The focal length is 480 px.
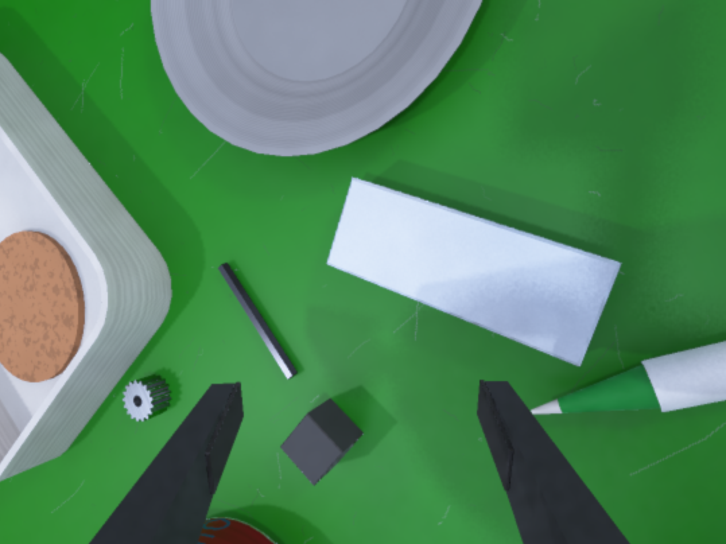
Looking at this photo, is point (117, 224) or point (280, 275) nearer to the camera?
point (280, 275)

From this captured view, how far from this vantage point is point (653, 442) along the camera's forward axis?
0.529 feet

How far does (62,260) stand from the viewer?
0.267 meters

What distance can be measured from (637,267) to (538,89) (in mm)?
71

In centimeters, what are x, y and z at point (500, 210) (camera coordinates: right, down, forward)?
(5.2, -2.3, 17.7)

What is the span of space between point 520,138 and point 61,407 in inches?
9.77

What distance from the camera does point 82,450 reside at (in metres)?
0.280

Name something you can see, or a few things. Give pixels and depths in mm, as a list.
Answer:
- block (321, 440): 190 mm
- coaster (33, 306): 280 mm
- gear (147, 397): 240 mm
- plate (311, 27): 199 mm
- marker (697, 376): 141 mm

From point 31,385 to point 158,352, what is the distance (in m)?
0.103

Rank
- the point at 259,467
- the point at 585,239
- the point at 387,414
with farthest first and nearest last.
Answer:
the point at 259,467 → the point at 387,414 → the point at 585,239

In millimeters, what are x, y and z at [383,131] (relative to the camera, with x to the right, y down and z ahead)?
(8, -58, 193)

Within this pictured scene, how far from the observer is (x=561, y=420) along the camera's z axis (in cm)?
17.3

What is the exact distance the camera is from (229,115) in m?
0.205

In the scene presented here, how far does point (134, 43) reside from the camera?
246 millimetres

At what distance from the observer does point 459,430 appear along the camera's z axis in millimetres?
188

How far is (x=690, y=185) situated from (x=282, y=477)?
202 millimetres

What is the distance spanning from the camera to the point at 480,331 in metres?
0.183
